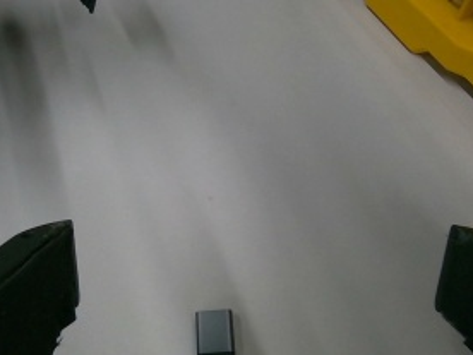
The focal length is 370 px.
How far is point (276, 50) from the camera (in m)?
0.224
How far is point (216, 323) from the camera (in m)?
0.146
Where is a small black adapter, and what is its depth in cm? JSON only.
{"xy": [215, 331], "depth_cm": 14.5}
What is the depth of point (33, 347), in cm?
6.9
